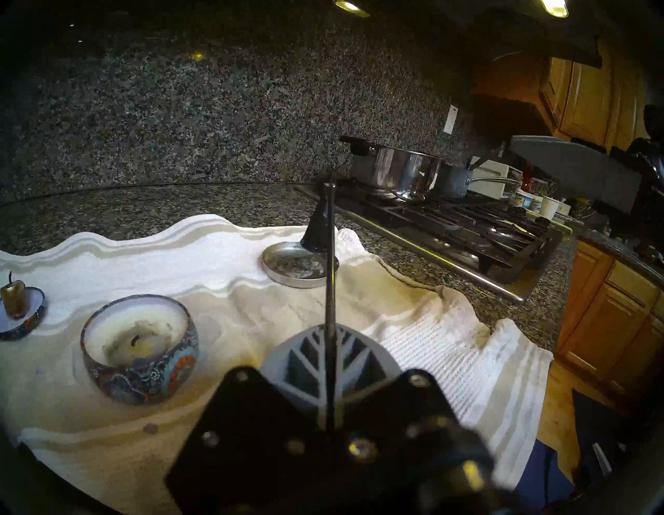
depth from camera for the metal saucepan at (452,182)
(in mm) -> 732
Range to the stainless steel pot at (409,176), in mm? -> 508
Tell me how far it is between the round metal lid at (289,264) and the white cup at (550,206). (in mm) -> 1255
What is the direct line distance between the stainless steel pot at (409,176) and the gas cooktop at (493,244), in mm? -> 211
